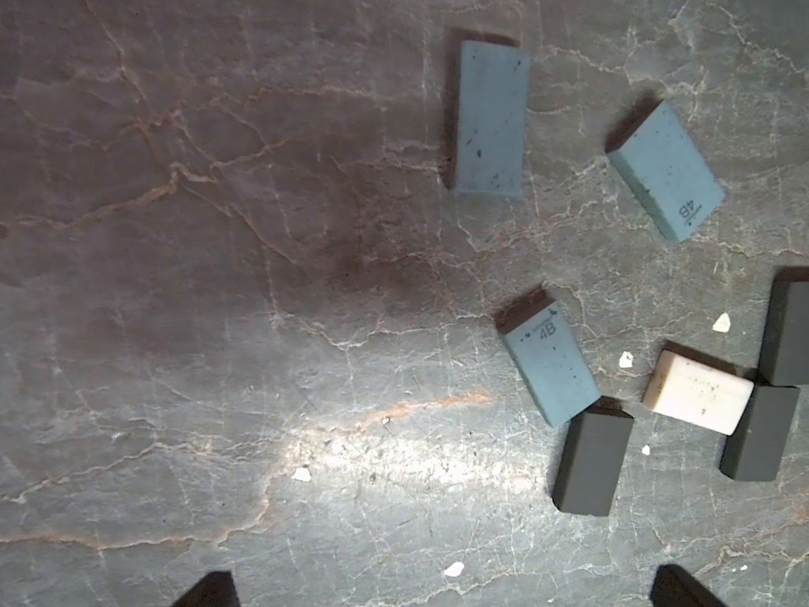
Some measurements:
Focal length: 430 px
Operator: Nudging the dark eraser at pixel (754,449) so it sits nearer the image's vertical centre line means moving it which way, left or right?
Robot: left
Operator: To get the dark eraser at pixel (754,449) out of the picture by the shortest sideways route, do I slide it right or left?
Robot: right
